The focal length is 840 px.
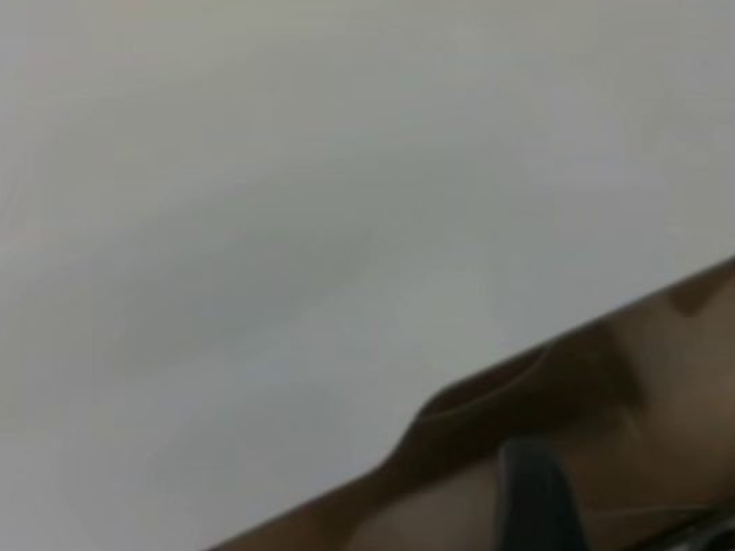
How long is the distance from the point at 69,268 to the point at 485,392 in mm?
904

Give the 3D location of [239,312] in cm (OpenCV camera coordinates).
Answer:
(-7.1, 2.1, 47.2)

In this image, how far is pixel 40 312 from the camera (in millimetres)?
475

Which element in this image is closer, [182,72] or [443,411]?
[182,72]

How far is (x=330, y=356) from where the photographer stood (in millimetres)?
463

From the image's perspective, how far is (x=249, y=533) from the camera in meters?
0.45

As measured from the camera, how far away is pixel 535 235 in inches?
18.89

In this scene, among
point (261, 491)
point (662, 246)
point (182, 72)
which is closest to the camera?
point (261, 491)

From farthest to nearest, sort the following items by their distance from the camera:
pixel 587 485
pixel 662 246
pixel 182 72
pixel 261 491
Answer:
pixel 587 485, pixel 182 72, pixel 662 246, pixel 261 491

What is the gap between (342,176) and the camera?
19.45 inches

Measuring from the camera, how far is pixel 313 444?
44.9 centimetres

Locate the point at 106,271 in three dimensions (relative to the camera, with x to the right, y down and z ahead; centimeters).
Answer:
(-14.7, -0.2, 48.1)

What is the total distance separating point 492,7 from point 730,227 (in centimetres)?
19.4

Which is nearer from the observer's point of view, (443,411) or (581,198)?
(581,198)

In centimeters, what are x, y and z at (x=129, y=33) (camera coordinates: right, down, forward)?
(-14.4, -14.7, 52.5)

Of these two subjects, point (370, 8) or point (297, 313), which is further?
point (370, 8)

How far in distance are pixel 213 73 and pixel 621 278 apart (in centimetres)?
26.9

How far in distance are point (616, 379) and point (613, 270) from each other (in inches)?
34.80

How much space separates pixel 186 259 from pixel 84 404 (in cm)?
9.6

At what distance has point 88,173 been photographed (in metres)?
0.50

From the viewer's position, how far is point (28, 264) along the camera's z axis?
483 millimetres

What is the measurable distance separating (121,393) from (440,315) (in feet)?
0.59

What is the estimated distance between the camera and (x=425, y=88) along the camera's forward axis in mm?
509
